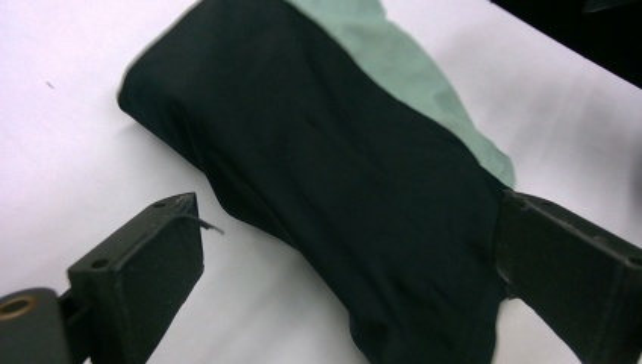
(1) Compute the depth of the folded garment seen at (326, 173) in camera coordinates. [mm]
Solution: 158 mm.
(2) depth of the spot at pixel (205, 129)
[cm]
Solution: 15.2 cm.
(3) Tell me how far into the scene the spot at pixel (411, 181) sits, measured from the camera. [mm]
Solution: 177 mm.
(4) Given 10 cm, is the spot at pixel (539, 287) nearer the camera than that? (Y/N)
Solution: Y.
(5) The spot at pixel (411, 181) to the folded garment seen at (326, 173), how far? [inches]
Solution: 2.0 in.
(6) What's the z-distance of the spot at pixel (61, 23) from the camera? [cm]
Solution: 23.3 cm.
